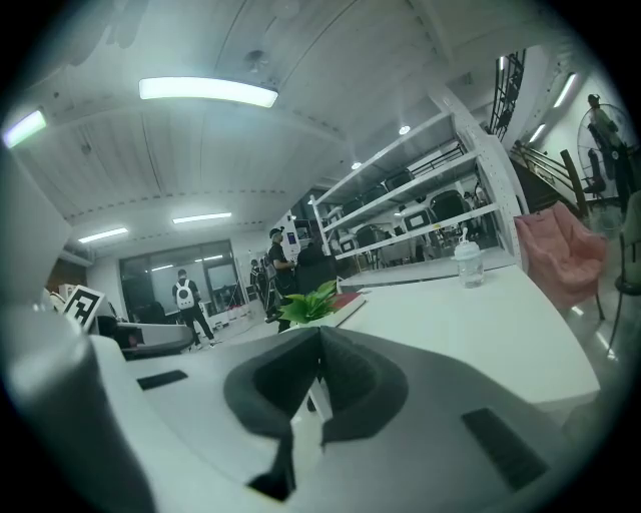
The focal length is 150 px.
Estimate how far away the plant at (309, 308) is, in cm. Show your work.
Real span ≈ 6.9 cm
Edges: (304, 294), (313, 320)
Span in pixels = √((313 − 304)² + (320 − 294)²) = 28 px
Distance = focal length × real span / span in pixels = 150 × 6.9 / 28 = 37.0 cm
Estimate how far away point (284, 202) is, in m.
3.782
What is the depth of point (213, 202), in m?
2.768
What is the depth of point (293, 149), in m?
2.168
